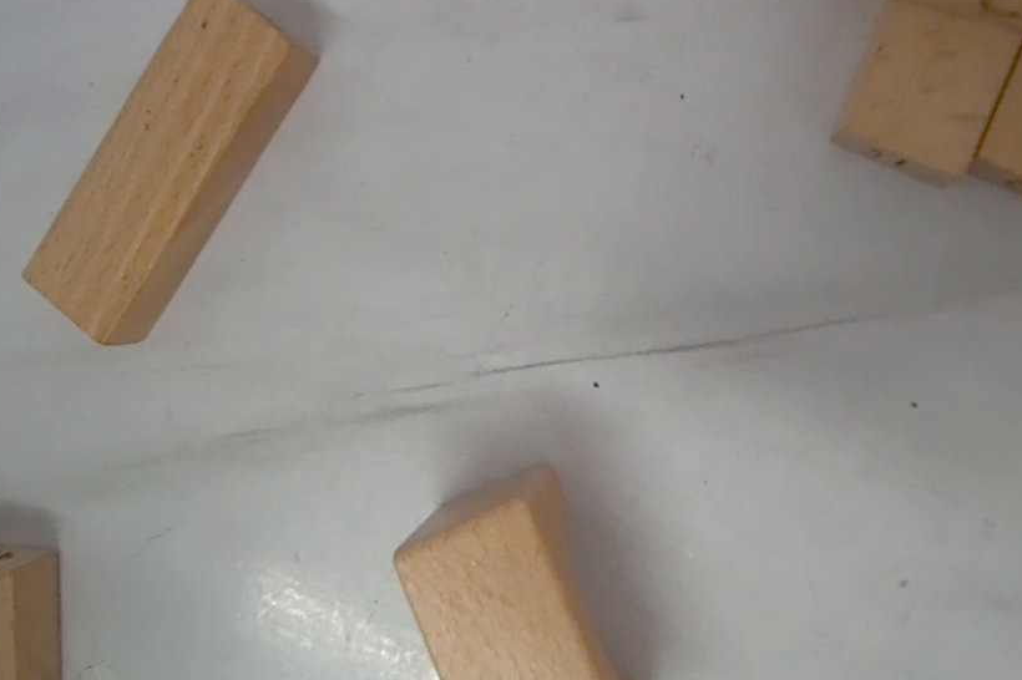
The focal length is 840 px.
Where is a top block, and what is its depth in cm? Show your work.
Location: (221, 84)
Edge pixels: (72, 319), (262, 16)
Apparent size = sqrt((262 - 72)**2 + (319 - 16)**2) = 358 px
Physical size ~ 7.5 cm
Distance from the camera = focal length * physical size / apparent size = 840 * 7.5 / 358 = 17.6 cm
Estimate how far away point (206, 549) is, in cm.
19.8
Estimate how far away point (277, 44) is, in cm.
17.5
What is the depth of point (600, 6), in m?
0.179
